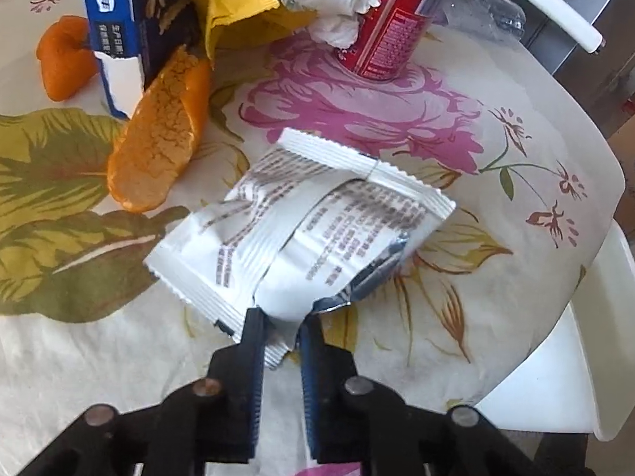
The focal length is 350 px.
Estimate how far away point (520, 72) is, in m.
0.290
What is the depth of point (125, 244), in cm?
13.4
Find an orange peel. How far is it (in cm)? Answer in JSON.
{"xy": [161, 143], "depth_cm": 14.0}
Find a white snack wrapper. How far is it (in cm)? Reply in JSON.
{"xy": [302, 231], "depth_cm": 11.5}
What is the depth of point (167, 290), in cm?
12.9
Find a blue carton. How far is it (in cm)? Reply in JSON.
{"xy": [144, 24], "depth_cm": 11.8}
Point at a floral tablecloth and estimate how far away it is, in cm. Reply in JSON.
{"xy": [13, 330], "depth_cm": 10.7}
